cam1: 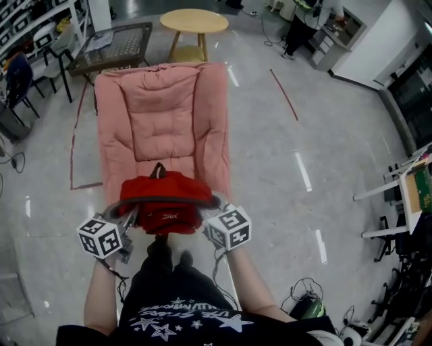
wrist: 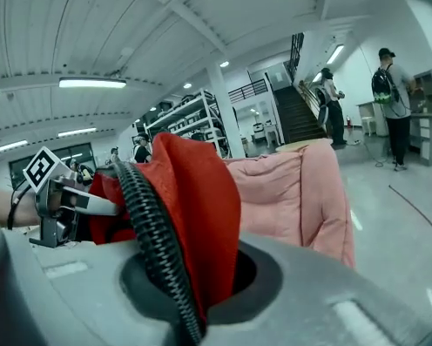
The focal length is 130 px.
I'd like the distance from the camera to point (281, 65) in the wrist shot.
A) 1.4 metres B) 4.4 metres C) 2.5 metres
B) 4.4 metres

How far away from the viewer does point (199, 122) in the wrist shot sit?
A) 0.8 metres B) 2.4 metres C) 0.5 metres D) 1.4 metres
B) 2.4 metres

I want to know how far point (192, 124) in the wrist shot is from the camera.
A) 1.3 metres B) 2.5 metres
B) 2.5 metres

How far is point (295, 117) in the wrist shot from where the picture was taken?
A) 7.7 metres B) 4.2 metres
B) 4.2 metres

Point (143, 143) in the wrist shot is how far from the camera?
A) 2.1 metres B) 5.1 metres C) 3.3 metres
A) 2.1 metres

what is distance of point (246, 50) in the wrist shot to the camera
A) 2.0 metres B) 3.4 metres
A) 2.0 metres

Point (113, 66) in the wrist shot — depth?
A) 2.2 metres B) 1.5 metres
B) 1.5 metres

